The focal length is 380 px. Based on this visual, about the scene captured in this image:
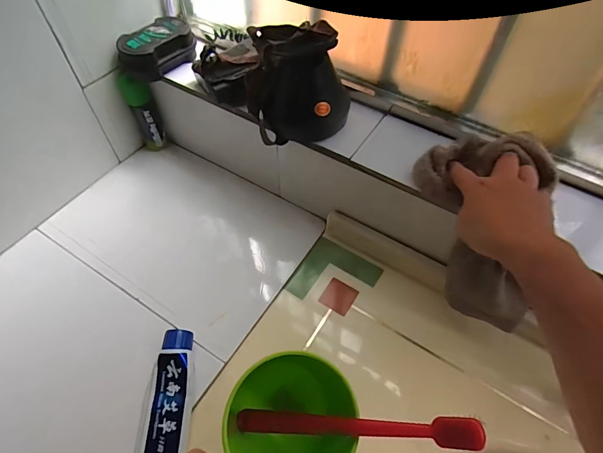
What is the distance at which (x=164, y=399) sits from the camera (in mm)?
397

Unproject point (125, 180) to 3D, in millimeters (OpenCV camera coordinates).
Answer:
(-268, -69, 579)

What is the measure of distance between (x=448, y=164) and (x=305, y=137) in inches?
6.37

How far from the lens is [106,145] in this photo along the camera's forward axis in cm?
58.0

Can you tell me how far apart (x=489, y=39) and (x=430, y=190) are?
157 millimetres

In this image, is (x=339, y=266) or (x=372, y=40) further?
(x=339, y=266)

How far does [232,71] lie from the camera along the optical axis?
1.529 ft

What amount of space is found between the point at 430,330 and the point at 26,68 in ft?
1.90

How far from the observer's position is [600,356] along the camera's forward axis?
214 mm

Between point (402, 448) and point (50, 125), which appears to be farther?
point (50, 125)

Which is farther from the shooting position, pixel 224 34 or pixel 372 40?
pixel 224 34

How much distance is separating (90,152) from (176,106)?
0.481 feet

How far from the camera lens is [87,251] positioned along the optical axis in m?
0.53

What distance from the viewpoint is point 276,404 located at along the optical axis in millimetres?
299

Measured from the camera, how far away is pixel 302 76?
1.375ft

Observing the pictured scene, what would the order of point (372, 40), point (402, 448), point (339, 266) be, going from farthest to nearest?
point (339, 266)
point (372, 40)
point (402, 448)

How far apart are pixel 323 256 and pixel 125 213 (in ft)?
0.99

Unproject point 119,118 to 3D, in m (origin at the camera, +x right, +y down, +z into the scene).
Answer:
(-0.273, -0.161, 0.571)

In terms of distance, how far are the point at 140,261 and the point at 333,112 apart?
0.35 meters

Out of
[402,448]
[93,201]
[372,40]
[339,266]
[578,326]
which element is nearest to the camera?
[578,326]

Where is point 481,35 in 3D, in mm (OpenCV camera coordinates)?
(178, -189, 377)

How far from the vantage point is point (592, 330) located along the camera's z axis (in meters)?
0.22

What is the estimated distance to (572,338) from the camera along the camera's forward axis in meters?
0.23
